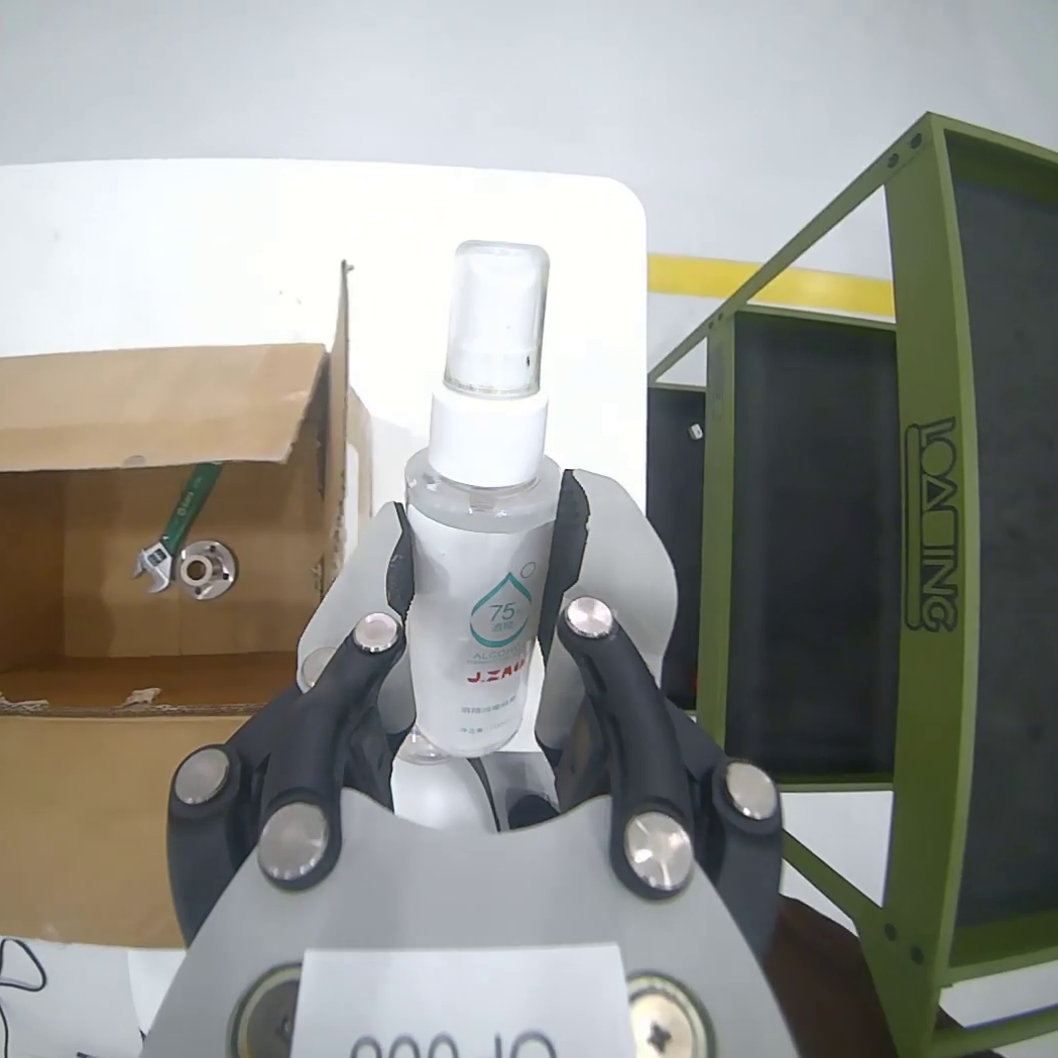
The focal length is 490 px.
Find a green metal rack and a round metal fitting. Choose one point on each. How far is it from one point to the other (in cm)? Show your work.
Green metal rack: at (921, 505), depth ≈ 34.5 cm
Round metal fitting: at (210, 568), depth ≈ 45.0 cm
Offset across the image ≈ 59.2 cm
Depth offset = 45.0 - 34.5 = 10.5 cm
Distance = √(offset across the image² + depth offset²) = √(59.2² + 10.5²) = 60.1 cm
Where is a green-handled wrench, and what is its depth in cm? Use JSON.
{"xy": [185, 526], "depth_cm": 45.9}
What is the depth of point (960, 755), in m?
0.300
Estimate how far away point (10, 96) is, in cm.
109.4
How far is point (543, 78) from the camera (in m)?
1.139
